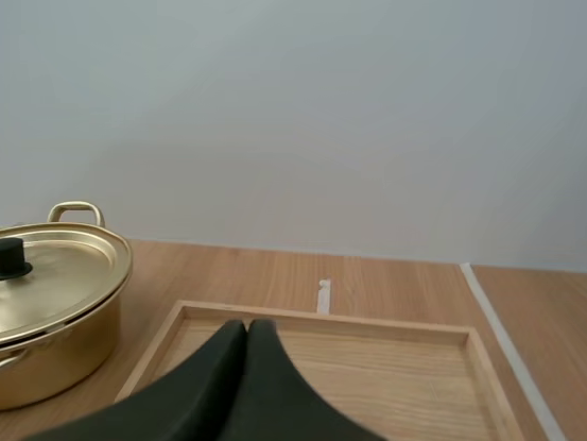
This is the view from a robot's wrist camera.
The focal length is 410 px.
> For this image, determine the depth of the spot at <340, 81>.
[a] 16.2 inches [b] 6.9 inches [c] 10.6 inches
[a] 16.2 inches
> What's nearer the camera in this picture, the spot at <197, 336> or the spot at <402, 81>?
[a] the spot at <402, 81> [b] the spot at <197, 336>
[b] the spot at <197, 336>
> What's the z-distance of the spot at <404, 388> from the camera?
[a] 11.8 inches [b] 5.9 inches
[a] 11.8 inches
> The spot at <98, 264> is how far from the camera?
[a] 21.3 inches [b] 13.1 inches [c] 8.1 inches
[b] 13.1 inches
> Estimate the camera's range to the spot at <367, 379>.
[a] 41.7 inches [b] 22.4 inches [c] 12.1 inches [d] 6.5 inches
[c] 12.1 inches
